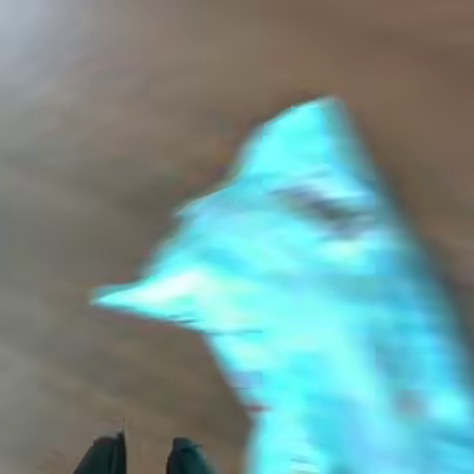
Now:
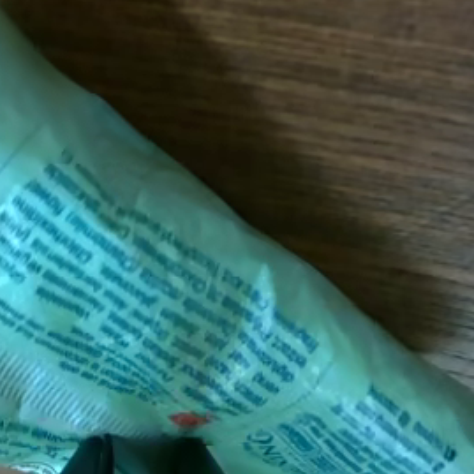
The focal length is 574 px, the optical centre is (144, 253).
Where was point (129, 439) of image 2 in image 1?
moved
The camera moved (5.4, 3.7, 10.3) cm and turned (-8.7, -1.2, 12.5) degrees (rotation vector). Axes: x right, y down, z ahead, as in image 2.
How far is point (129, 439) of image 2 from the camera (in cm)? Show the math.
Same point in image 1: it moved, so can't triangulate
Estimated depth: about 8.8 cm
